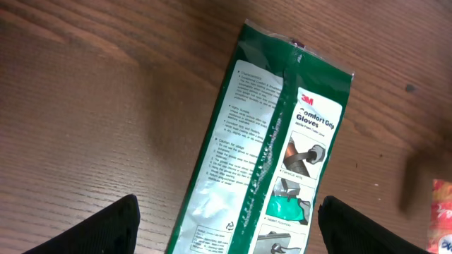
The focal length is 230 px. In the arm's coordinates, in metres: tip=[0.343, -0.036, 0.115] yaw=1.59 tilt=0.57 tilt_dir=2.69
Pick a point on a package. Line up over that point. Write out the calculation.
Package: at (247, 210)
Where the gripper would land: (188, 169)
Offset right in the picture ≈ 0.054 m
Offset up in the picture ≈ -0.039 m
Picture right, in the arm's axes = (cos(yaw), sin(yaw)) = (cos(1.59), sin(1.59)) = (-0.019, 1.000)
Picture up, in the arm's axes = (-sin(yaw), cos(yaw)) = (-1.000, -0.019)
Move = offset right · picture right + offset up · picture up = 0.054 · (-0.019, 1.000) + (-0.039) · (-1.000, -0.019) = (0.038, 0.055) m
New position = tip + move = (0.343, -0.036) + (0.038, 0.055) = (0.381, 0.019) m
Length of the move = √(0.038² + 0.055²) = 0.067 m
Lined up before moving (within 0.02 m)? 0.067 ≥ 0.02, so no
